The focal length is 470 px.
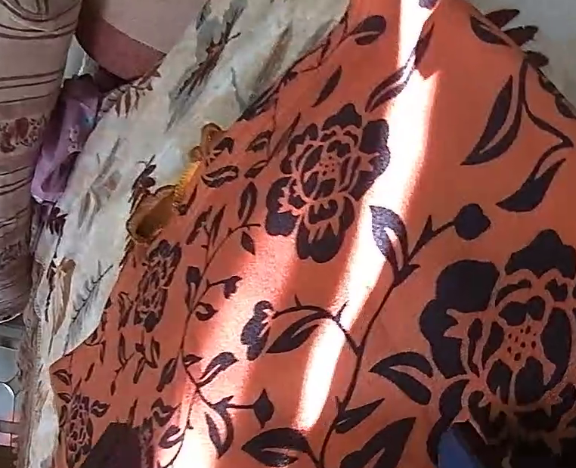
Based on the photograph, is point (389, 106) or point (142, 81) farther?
point (142, 81)

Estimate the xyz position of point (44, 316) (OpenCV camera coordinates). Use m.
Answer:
(-0.437, 0.136, 0.745)

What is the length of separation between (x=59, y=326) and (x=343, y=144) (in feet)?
1.926

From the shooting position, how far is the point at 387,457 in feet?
0.419

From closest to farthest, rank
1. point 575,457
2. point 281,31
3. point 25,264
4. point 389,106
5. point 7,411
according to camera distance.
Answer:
point 575,457 < point 389,106 < point 281,31 < point 25,264 < point 7,411

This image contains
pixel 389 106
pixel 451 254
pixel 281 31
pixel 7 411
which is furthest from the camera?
pixel 7 411

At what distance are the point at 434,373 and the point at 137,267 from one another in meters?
0.307

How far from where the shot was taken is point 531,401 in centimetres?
10.1

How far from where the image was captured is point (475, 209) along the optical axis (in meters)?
0.135

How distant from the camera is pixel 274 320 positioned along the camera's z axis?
197mm

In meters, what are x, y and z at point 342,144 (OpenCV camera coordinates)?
(0.024, -0.040, 0.206)

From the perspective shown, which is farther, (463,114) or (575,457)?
(463,114)

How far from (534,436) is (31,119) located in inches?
27.68

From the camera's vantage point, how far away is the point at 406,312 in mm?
145

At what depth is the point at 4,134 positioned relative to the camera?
57.8 cm

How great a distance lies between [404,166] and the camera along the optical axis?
0.167 metres

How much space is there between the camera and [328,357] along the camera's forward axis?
0.163 m

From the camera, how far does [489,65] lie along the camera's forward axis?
14.0 centimetres

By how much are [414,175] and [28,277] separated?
0.947 meters

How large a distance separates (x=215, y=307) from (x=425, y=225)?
0.128m

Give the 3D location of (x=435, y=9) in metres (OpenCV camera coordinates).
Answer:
(0.059, -0.093, 0.167)

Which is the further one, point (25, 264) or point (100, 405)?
point (25, 264)

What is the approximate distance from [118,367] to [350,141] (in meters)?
0.250
